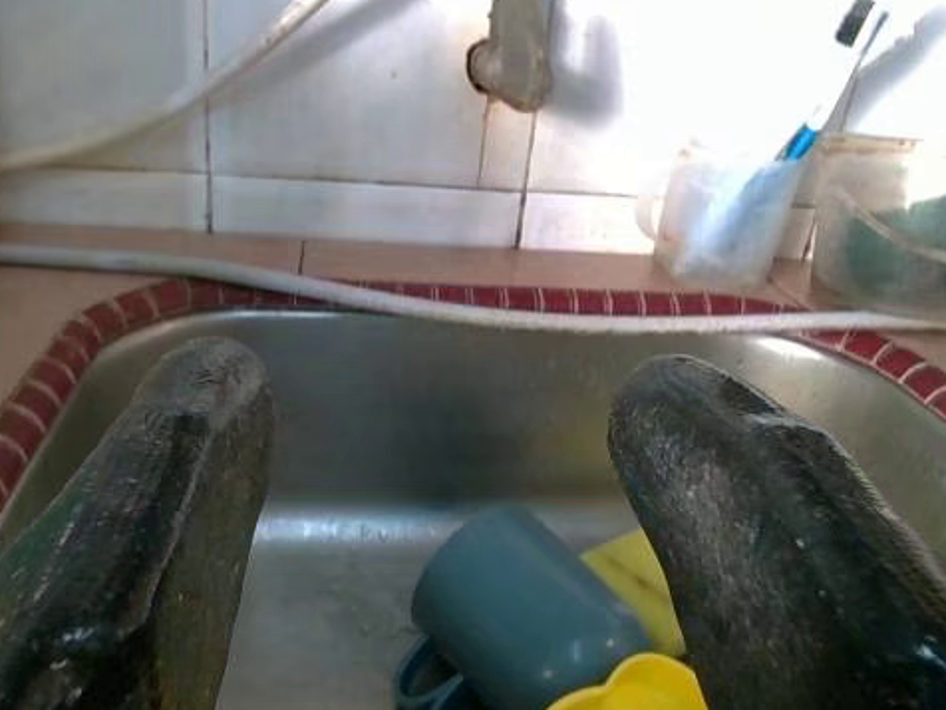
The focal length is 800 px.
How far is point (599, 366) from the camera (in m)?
0.439
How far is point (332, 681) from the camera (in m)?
0.388
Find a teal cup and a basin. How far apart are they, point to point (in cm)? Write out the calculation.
Teal cup: pixel (523, 629), depth ≈ 35.1 cm
Basin: pixel (416, 424), depth ≈ 44.5 cm
Gap across the image ≈ 8.9 cm
Depth gap = 44.5 - 35.1 = 9.4 cm
Total distance = √(gap across the image² + depth gap²) = √(8.9² + 9.4²) = 12.9 cm
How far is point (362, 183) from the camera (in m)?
0.480
